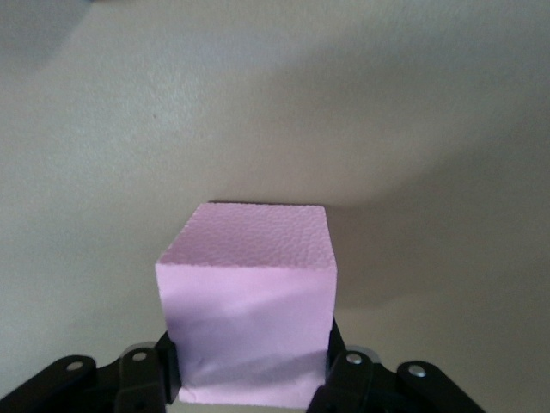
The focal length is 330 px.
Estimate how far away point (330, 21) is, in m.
0.139
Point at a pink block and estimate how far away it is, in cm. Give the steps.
Pixel: (247, 274)
Edge pixels: (161, 302), (333, 307)
Apparent span = sqrt((333 - 161)^2 + (307 - 302)^2) = 172 px
Actual span: about 5.9 cm
Distance from the camera = focal length * actual span / apparent span = 330 * 5.9 / 172 = 11.3 cm
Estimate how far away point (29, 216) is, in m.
0.176
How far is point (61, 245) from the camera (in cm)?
18.1
